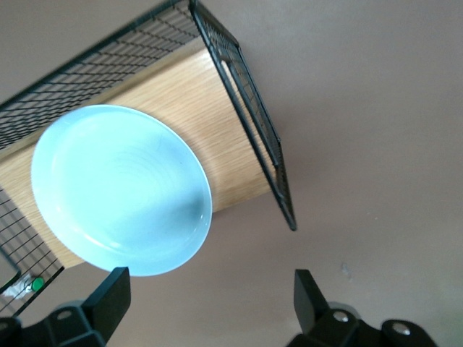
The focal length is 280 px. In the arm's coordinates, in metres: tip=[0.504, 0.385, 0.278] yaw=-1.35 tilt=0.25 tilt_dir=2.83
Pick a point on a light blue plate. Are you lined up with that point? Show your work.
Light blue plate: at (121, 189)
Where the gripper would land: (237, 193)
Error right in the picture ≈ -0.123 m
Error up in the picture ≈ 0.001 m
Picture right, in the arm's axes = (cos(yaw), sin(yaw)) = (cos(-1.35), sin(-1.35)) = (0.219, -0.976)
Picture up, in the arm's axes = (-sin(yaw), cos(yaw)) = (0.976, 0.219)
Move = error right * picture right + error up * picture up = -0.123 * (0.219, -0.976) + 0.001 * (0.976, 0.219) = (-0.026, 0.120) m
New position = tip + move = (0.504, 0.385) + (-0.026, 0.120) = (0.478, 0.505) m
Distance to move = sqrt((-0.026)^2 + 0.120^2) = 0.123 m
Lined up (within 0.02 m)? 0.123 >= 0.02, so no
